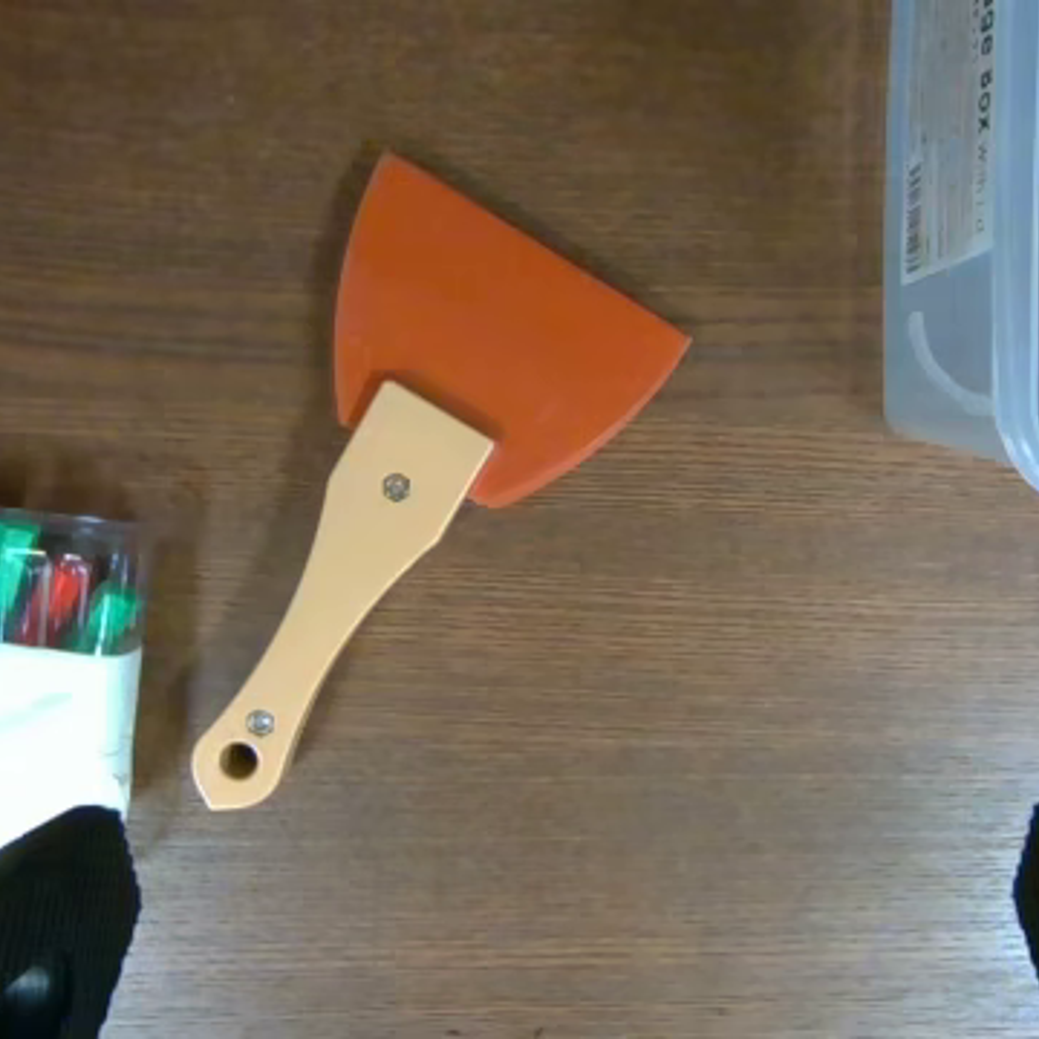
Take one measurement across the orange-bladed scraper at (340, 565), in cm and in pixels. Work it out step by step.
Actual span ≈ 17.6 cm
Endpoints: (202, 790), (539, 245)
Span in the image = sqrt((539 - 202)^2 + (790 - 245)^2) = 641 px
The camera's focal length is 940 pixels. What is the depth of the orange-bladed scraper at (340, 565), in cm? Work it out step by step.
Depth = focal length * actual span / span in the image = 940 * 17.6 / 641 = 25.8 cm
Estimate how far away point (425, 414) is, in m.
0.250
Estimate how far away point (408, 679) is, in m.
0.273
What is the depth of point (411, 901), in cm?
28.0
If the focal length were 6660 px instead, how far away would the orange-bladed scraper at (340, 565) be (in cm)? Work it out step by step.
Depth = focal length * actual span / span in the image = 6660 * 17.6 / 641 = 182.9 cm
